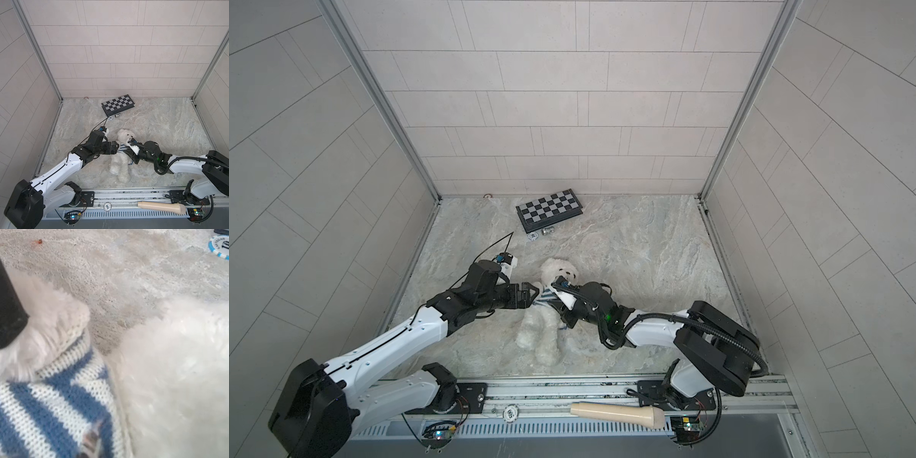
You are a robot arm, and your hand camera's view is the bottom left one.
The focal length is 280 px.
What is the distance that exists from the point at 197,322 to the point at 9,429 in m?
0.109

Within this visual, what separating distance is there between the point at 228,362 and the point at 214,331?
19mm

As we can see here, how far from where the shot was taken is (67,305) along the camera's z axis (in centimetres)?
13.0

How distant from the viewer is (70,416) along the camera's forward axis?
0.109m

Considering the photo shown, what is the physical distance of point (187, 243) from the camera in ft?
1.181

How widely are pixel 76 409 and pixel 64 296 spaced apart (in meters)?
0.050

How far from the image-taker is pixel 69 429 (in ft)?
0.349

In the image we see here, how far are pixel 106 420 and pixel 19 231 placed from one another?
0.955 feet

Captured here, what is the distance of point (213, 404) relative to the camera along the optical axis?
131mm

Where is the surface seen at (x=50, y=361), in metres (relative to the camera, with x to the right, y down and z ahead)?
(-0.027, 0.007, 0.116)

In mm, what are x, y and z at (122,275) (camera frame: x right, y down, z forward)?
(6, -69, 311)

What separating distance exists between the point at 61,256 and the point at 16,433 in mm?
245

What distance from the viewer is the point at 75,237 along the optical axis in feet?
1.102

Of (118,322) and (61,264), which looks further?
(61,264)

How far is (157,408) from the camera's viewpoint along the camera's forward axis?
131mm

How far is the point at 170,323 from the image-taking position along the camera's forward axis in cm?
16.4

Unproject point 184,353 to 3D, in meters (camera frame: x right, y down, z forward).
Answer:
(0.030, 0.004, 0.150)

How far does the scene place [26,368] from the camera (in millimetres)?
111
